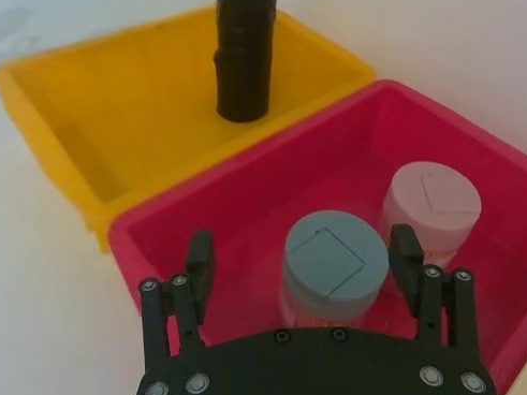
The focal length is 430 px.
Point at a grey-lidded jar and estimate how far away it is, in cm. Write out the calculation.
Location: (335, 265)
Endpoints: (316, 317), (351, 214)
Apparent size = √((351 - 316)² + (317 - 214)²) = 109 px
Real size ≈ 5.2 cm
Distance from the camera = focal length × real size / apparent size = 430 × 5.2 / 109 = 20.5 cm
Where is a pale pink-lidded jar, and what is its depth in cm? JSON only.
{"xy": [432, 205], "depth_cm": 22.8}
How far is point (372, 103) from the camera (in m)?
0.33
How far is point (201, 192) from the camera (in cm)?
24.5
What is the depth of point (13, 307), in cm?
25.2
